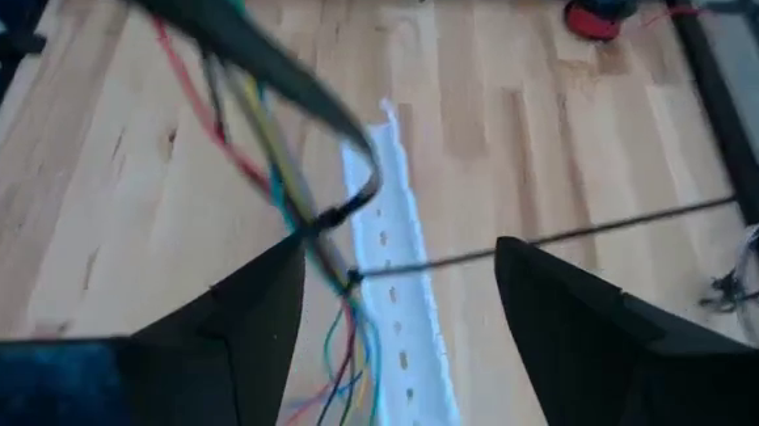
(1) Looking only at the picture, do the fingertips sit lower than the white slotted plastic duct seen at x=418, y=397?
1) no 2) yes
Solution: 1
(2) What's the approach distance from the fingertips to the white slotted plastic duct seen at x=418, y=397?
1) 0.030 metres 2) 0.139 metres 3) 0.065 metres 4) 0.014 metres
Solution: 2
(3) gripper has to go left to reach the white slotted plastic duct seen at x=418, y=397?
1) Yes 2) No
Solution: 2
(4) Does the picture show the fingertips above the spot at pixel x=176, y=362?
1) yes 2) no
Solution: 1
